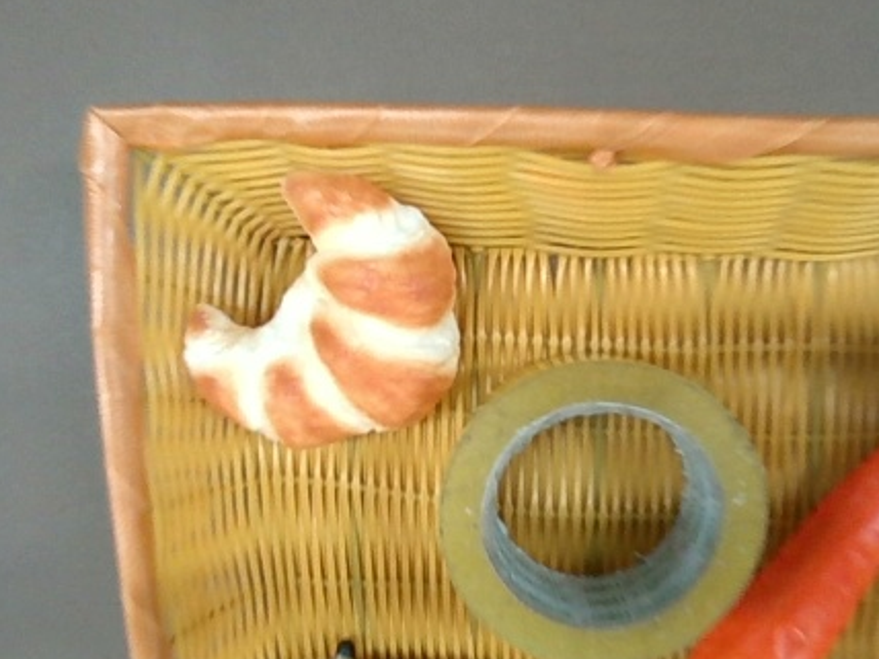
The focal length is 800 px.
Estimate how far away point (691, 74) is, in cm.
29.8
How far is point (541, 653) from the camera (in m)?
0.288
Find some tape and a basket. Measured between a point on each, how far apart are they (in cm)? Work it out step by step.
Tape: pixel (633, 614), depth: about 29.0 cm
Basket: pixel (775, 259), depth: about 30.6 cm
Difference in the image plane: about 14.5 cm
Depth difference = 30.6 - 29.0 = 1.6 cm
Straight-line distance = sqrt(difference in the image plane^2 + depth difference^2) = sqrt(14.5^2 + 1.6^2) = 14.6 cm
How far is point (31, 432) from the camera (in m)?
0.325
